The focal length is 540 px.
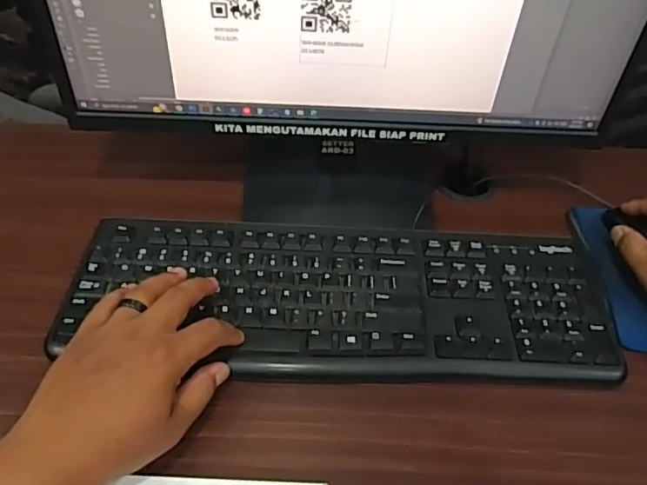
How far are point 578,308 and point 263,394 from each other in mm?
263

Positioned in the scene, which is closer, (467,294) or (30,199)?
(467,294)

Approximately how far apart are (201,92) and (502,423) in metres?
0.367

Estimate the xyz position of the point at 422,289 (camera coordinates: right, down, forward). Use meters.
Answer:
(0.083, 0.039, 0.453)

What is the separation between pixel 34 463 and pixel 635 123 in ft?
2.260

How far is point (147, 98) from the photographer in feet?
1.591

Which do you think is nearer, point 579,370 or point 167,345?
point 167,345

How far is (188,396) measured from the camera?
35.6 cm

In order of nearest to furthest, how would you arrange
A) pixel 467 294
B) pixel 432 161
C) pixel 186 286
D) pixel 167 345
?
pixel 167 345 → pixel 186 286 → pixel 467 294 → pixel 432 161

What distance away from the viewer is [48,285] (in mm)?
456

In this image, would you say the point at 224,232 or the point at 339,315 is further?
the point at 224,232

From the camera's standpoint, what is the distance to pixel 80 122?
498 millimetres

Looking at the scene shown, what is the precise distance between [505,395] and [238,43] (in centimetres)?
35.1

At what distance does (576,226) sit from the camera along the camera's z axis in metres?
0.540

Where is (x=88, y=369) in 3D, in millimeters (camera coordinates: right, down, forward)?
(-140, 76, 322)

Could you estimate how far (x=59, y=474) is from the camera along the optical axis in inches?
11.42

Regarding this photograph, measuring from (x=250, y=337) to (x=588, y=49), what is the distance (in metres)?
0.368

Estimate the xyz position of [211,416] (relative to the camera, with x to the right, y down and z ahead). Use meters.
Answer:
(-0.080, 0.125, 0.387)

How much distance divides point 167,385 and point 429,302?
0.218m

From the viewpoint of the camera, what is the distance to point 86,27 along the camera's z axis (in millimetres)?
439

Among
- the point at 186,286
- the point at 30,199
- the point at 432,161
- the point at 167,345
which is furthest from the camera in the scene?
the point at 432,161

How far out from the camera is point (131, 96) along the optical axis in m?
0.484

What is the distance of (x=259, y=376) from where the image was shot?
407 millimetres
